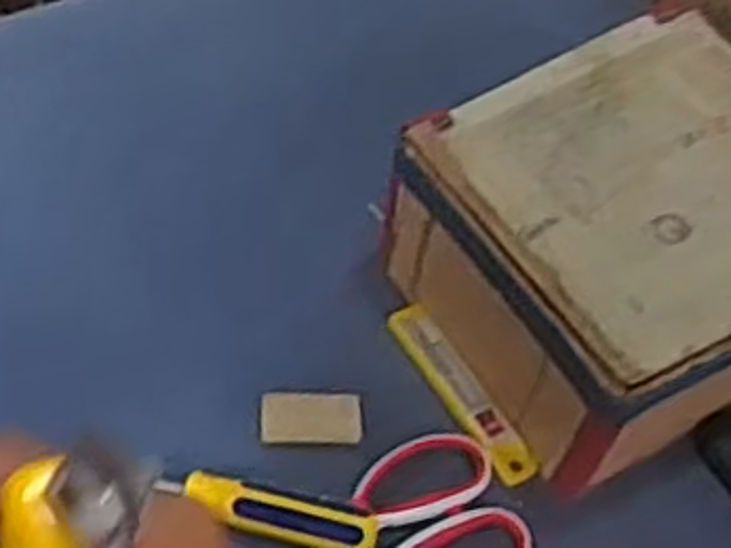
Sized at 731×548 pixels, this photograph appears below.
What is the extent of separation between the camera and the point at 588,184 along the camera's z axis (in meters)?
0.79

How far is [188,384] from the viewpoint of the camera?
0.80 m

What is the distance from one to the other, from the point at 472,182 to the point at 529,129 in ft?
0.19

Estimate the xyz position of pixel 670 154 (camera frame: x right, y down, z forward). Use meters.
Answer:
(0.180, -0.069, 0.812)

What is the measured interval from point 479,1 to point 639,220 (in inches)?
14.97

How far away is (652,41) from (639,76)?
2.7cm

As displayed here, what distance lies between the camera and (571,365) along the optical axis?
0.73m

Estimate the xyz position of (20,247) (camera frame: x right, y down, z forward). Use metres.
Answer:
(-0.224, -0.018, 0.839)

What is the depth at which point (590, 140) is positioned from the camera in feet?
2.67

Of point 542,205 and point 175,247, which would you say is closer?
point 542,205

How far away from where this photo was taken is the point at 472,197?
2.499 feet

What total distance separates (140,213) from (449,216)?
22.5 centimetres

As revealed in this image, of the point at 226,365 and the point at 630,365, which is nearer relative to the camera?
the point at 630,365

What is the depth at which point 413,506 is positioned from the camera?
795 mm

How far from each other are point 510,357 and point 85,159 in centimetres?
34.1

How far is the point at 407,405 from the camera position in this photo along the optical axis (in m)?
0.82

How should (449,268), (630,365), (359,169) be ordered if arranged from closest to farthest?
(630,365), (449,268), (359,169)

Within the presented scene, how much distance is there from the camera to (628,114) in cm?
83.1

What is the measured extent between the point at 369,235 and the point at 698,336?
0.25m

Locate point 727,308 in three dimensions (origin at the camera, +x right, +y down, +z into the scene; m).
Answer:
(0.197, 0.020, 0.744)

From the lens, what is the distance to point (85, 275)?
2.714ft

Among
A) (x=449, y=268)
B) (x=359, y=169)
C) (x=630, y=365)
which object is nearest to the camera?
(x=630, y=365)
